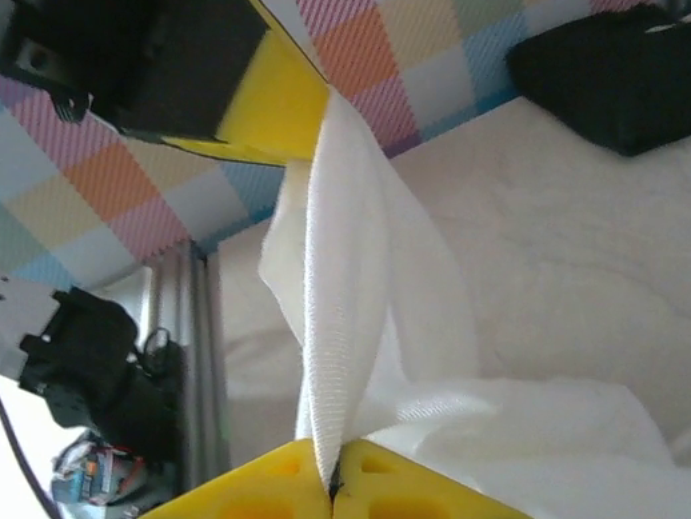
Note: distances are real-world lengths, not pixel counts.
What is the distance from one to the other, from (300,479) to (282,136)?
0.352 ft

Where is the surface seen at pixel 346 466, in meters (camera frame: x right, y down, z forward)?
(0.000, 0.031, 0.079)

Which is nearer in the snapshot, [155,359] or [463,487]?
[463,487]

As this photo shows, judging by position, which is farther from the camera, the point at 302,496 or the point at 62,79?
the point at 62,79

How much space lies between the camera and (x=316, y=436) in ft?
0.27

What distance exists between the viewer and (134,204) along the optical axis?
678mm

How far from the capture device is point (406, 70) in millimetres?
675

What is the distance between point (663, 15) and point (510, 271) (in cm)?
41.2

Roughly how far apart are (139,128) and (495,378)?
0.31 m

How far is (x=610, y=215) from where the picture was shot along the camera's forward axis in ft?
1.51

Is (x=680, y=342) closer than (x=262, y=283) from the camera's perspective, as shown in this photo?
Yes

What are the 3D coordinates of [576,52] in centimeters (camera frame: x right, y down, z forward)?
(26.1, -23.3, 60.4)

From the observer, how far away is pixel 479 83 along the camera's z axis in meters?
0.71

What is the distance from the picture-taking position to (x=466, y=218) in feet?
1.75

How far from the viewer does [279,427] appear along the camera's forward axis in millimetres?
424

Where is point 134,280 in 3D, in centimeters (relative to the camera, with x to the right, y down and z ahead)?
(-28.5, 2.9, 69.3)

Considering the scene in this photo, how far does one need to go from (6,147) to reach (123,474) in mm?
409

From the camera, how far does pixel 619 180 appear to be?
1.602ft

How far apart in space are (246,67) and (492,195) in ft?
1.41

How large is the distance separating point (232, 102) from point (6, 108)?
56.0 cm

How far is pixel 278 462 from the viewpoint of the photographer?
8.0 centimetres

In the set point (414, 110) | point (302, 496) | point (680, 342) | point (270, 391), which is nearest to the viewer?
point (302, 496)

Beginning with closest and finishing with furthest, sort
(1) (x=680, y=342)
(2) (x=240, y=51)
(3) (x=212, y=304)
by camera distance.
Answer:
(2) (x=240, y=51) < (1) (x=680, y=342) < (3) (x=212, y=304)
